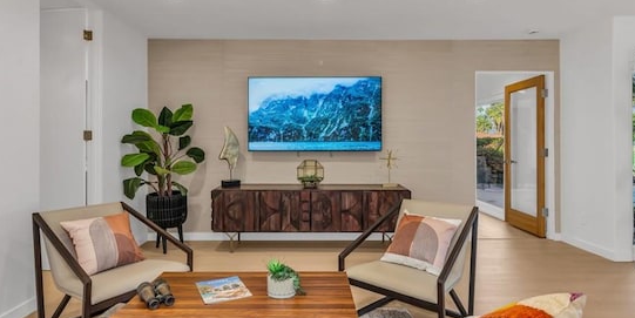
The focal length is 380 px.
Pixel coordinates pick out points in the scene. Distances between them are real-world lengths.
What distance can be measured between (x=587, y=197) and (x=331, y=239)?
297 centimetres

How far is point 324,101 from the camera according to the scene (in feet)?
15.3

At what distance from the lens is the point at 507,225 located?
18.8ft

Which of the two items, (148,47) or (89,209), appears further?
(148,47)

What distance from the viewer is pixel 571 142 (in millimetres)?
4635

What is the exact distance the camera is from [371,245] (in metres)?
4.57

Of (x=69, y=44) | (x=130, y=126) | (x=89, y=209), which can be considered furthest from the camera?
(x=130, y=126)

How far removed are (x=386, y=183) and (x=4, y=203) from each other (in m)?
3.69

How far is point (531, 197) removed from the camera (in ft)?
17.3

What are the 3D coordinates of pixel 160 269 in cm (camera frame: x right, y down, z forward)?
(-102, 71, 244)

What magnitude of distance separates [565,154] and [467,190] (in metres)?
1.25

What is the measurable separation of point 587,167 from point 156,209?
4810mm

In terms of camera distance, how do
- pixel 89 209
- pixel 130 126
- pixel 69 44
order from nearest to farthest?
pixel 89 209, pixel 69 44, pixel 130 126

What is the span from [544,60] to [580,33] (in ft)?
1.61

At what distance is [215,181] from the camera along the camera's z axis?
4.77 meters

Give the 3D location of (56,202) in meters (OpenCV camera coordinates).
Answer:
(-2.50, 0.42, 3.62)

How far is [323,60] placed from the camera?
480 cm

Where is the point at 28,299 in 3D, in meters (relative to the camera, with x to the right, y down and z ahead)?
(-2.06, 1.00, 2.68)

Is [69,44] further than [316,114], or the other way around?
[316,114]

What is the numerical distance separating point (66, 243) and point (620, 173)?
16.4ft

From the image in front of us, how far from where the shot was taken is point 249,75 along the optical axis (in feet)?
15.7

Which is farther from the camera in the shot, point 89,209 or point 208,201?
point 208,201

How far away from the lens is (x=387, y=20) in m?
4.05
